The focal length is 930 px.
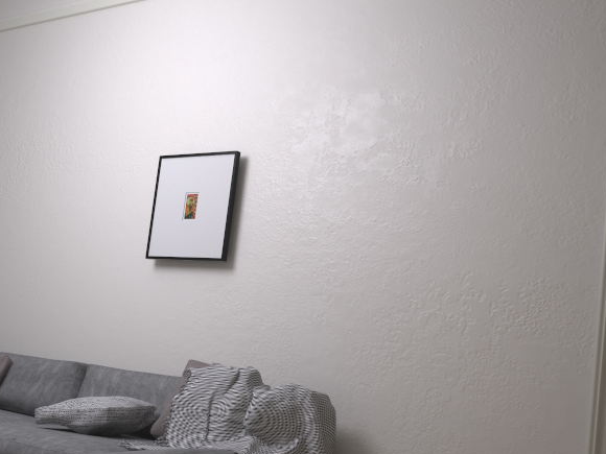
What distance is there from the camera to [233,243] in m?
4.77

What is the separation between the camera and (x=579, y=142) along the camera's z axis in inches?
146

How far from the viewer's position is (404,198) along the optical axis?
418 cm

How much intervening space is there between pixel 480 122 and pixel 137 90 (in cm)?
229

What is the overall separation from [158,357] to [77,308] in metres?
0.76

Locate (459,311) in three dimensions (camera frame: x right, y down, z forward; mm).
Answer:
(661, 359, 3899)

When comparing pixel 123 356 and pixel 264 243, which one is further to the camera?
pixel 123 356

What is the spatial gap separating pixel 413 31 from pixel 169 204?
5.29 feet

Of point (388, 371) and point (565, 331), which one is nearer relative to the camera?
point (565, 331)

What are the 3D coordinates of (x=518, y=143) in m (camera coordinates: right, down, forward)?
(0.90, -0.35, 3.89)

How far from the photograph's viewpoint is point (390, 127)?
169 inches

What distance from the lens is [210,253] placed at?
476 centimetres

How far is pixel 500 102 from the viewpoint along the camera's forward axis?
3.97m

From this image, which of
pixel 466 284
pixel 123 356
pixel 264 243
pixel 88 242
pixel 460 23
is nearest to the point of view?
pixel 466 284

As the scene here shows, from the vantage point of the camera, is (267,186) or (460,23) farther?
(267,186)

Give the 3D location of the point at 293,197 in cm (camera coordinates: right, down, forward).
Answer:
(-5, -14, 458)

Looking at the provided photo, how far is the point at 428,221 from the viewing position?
4075mm

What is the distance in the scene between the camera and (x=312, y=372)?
14.1 ft

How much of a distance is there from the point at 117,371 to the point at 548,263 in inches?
88.4

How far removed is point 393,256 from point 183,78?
5.93 feet

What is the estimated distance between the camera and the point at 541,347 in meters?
3.64

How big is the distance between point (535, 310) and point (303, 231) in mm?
1273

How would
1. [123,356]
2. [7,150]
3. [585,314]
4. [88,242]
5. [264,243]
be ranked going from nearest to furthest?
[585,314] < [264,243] < [123,356] < [88,242] < [7,150]
